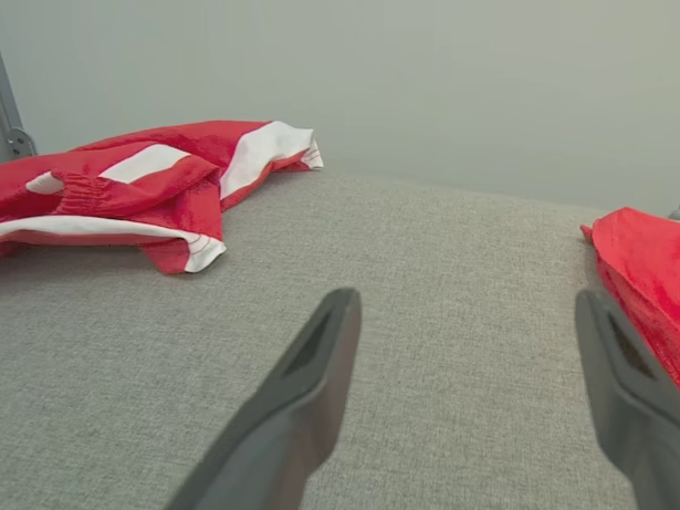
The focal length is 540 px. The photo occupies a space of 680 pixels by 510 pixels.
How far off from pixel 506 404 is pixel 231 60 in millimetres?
573

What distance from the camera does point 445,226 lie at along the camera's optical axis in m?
0.366

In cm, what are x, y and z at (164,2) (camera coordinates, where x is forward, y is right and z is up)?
(66.1, -19.3, 28.4)

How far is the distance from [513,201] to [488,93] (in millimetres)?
271

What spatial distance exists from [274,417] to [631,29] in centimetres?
63.7

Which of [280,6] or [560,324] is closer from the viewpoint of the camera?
[560,324]

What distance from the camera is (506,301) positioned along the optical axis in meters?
0.290

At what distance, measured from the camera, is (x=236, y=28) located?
65.7cm

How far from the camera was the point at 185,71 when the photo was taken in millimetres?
700

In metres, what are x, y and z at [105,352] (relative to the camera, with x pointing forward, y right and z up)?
(0.272, -0.106, -0.045)

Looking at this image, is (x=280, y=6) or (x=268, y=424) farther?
(x=280, y=6)

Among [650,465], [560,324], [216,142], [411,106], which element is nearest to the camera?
[650,465]

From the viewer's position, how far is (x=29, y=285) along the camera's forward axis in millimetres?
319

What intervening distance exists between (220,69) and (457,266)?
479 mm

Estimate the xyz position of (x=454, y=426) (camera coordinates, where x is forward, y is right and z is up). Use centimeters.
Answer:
(22.2, 4.9, -7.3)

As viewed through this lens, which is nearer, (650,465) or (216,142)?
(650,465)

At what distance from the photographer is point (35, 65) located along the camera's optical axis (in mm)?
740

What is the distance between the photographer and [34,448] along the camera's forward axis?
0.228 m

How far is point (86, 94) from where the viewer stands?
0.748 meters

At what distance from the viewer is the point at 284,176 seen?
0.447 meters

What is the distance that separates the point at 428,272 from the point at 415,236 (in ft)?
0.147

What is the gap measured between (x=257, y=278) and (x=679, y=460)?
269 millimetres

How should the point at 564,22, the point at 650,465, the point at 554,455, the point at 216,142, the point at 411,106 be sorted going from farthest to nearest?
the point at 411,106 → the point at 564,22 → the point at 216,142 → the point at 554,455 → the point at 650,465
